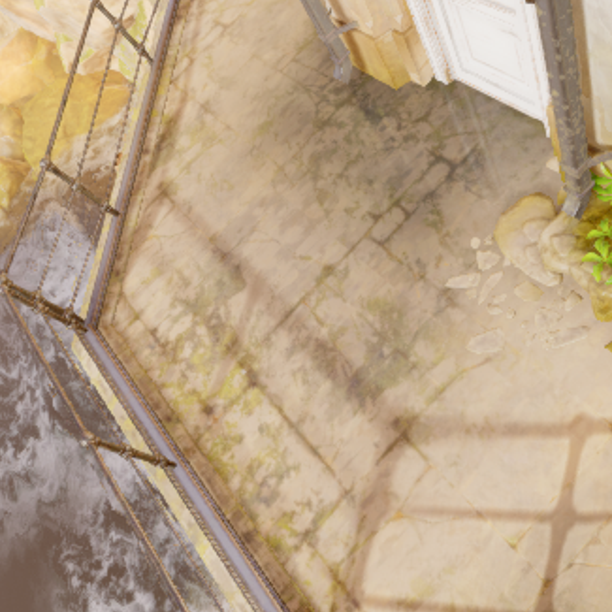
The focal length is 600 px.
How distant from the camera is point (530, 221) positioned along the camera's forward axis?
4.44m

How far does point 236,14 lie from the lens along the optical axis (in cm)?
758

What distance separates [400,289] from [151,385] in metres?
2.42

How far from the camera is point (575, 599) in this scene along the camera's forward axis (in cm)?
334

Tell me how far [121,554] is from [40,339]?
27.2ft

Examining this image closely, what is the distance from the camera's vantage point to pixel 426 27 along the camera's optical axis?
501 cm

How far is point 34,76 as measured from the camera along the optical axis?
940 inches

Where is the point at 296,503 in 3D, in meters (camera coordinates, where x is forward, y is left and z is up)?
(4.47, 0.05, -1.47)

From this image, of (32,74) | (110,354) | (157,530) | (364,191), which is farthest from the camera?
(32,74)

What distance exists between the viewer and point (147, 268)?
6340mm

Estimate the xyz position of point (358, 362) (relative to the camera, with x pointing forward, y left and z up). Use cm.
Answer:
(473, -44, -45)

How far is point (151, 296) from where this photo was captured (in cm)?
614

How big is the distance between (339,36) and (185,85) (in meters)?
2.31

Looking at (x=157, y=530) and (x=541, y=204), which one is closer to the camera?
(x=541, y=204)

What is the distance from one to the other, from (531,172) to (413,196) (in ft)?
3.32

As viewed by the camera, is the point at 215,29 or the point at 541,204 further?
the point at 215,29

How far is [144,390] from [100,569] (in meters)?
12.6

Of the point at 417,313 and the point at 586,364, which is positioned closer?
the point at 586,364

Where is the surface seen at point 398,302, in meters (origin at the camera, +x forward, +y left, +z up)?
(4.79, -0.76, 0.03)

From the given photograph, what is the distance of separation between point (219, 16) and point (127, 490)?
42.4 feet

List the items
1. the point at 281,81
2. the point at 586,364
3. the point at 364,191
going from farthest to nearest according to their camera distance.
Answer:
the point at 281,81, the point at 364,191, the point at 586,364

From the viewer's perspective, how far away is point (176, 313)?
5.89 m

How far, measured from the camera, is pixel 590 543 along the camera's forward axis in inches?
135
